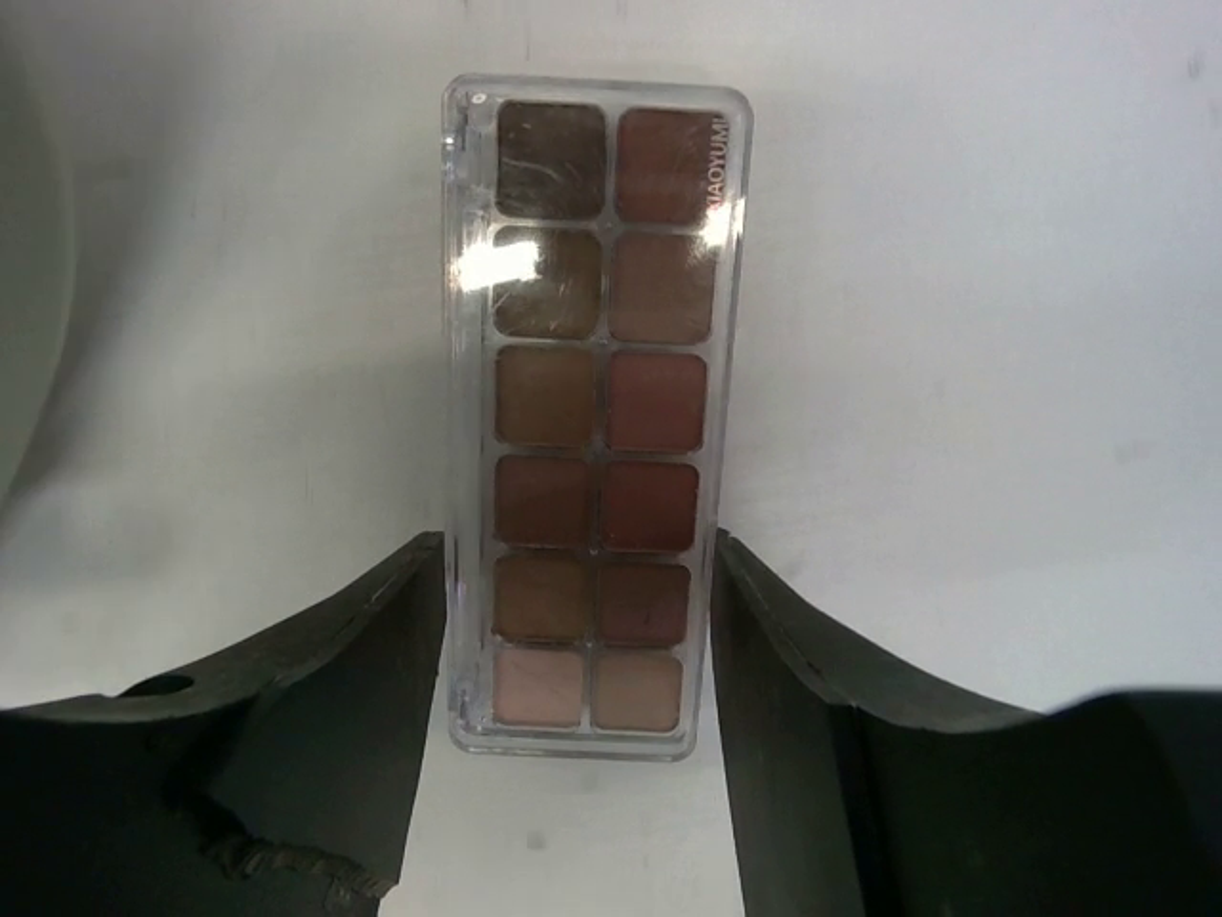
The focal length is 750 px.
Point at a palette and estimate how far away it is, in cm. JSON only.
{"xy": [596, 199], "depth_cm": 12.8}
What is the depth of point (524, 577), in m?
0.153
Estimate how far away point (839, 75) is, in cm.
13.5
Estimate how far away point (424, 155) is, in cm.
13.8
